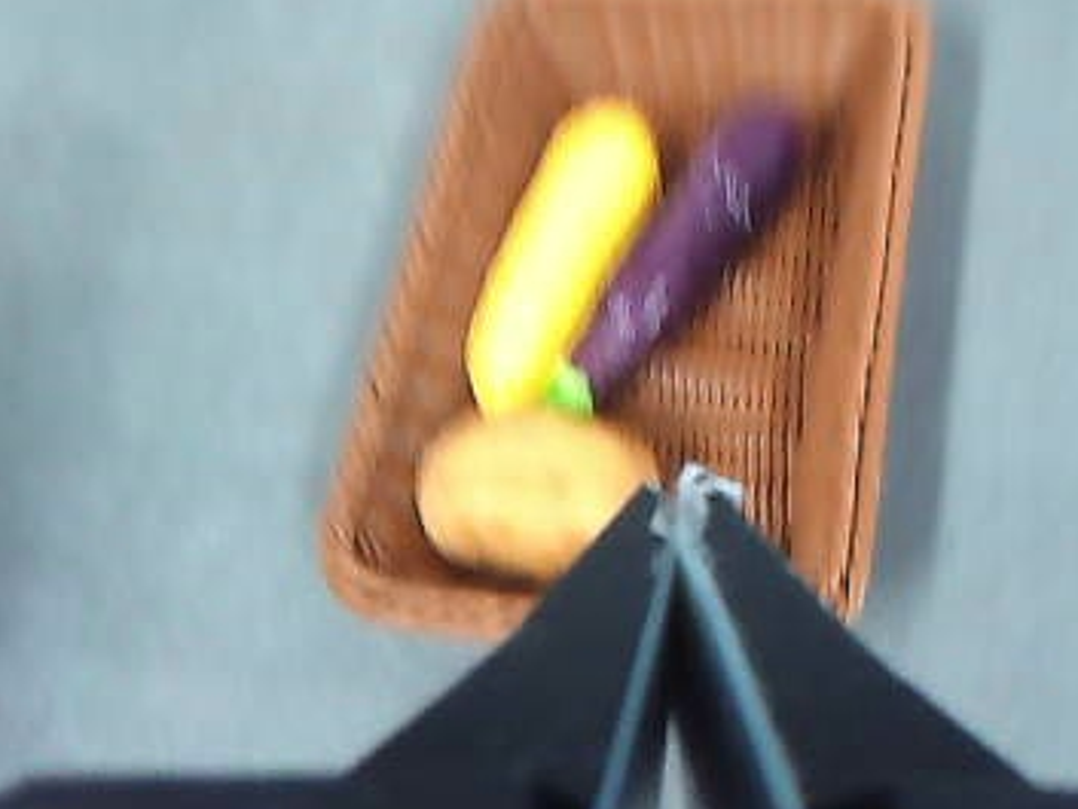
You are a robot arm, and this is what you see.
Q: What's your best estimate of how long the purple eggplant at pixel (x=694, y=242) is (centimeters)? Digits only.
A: 14.2
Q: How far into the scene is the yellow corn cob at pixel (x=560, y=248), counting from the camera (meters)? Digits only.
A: 0.539
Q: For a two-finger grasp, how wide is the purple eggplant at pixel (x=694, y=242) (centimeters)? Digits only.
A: 3.5
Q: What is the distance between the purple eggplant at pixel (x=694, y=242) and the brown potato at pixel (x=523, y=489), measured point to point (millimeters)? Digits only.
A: 120
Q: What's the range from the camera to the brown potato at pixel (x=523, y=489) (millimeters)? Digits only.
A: 473
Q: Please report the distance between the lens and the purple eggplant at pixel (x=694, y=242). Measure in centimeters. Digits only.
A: 53.4
